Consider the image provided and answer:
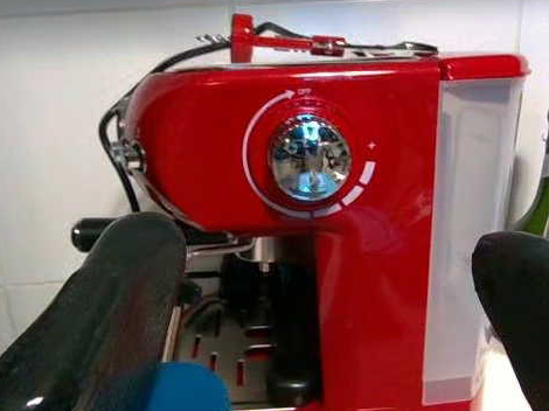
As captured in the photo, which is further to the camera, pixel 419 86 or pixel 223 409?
pixel 419 86

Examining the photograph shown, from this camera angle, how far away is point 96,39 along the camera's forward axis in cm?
45.1

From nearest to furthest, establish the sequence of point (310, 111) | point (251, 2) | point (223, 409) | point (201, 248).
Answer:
point (223, 409), point (310, 111), point (201, 248), point (251, 2)

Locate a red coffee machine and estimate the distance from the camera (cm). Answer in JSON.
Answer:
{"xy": [311, 237], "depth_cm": 29.4}

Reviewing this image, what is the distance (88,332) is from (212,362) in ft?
1.116

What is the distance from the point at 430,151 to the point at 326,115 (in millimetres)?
63

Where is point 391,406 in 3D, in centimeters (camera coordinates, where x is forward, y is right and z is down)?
(32.0, 8.0, 13.7)

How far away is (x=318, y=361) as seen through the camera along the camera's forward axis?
328 millimetres

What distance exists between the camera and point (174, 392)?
90 millimetres

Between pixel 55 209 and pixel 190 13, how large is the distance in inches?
9.67

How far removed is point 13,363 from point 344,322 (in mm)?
259

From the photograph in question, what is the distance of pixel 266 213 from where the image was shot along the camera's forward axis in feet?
0.891

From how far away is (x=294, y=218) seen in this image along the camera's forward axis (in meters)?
0.274

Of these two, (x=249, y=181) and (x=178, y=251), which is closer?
(x=178, y=251)

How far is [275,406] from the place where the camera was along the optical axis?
33.8 centimetres

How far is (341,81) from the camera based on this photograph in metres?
0.249

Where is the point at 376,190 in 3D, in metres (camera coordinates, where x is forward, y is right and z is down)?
(0.268, 0.058, -0.008)

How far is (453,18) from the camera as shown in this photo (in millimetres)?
448
